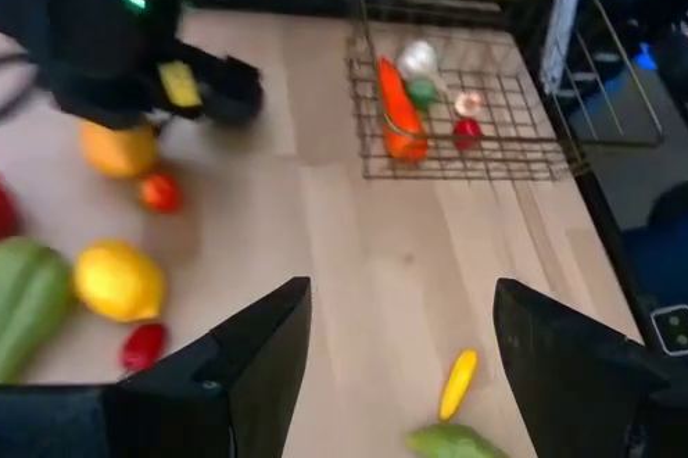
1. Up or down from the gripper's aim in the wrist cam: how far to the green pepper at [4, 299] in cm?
9.1 cm down
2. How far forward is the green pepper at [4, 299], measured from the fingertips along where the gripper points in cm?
around 14.6 cm
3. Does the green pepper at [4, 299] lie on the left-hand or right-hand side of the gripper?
left
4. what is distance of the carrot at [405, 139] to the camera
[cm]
around 44.9 cm
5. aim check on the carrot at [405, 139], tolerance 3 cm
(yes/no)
no
